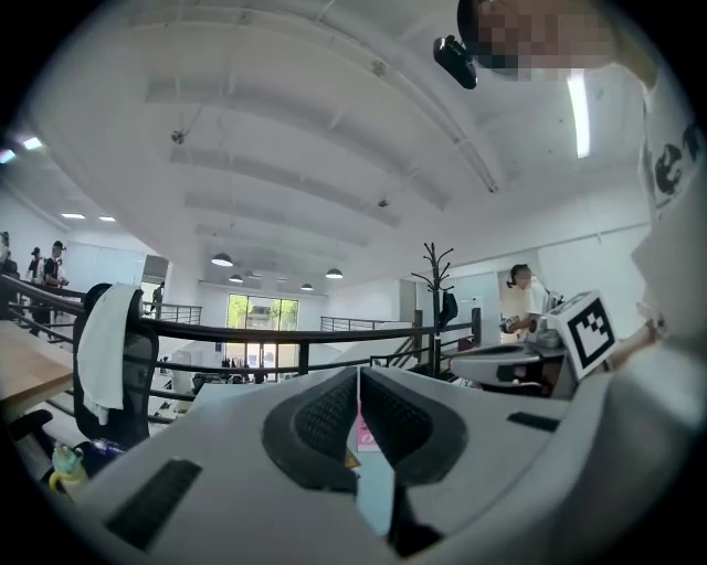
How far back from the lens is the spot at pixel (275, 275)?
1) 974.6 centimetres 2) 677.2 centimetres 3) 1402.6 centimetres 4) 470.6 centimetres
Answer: 2) 677.2 centimetres
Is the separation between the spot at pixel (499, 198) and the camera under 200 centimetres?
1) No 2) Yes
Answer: 1) No
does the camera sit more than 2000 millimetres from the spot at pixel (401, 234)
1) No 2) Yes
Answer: 2) Yes
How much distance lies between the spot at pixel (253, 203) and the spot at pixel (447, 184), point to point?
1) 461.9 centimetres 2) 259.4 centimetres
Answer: 1) 461.9 centimetres
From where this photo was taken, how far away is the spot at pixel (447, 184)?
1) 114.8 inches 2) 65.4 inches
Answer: 1) 114.8 inches
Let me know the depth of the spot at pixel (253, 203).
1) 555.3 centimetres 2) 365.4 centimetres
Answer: 2) 365.4 centimetres
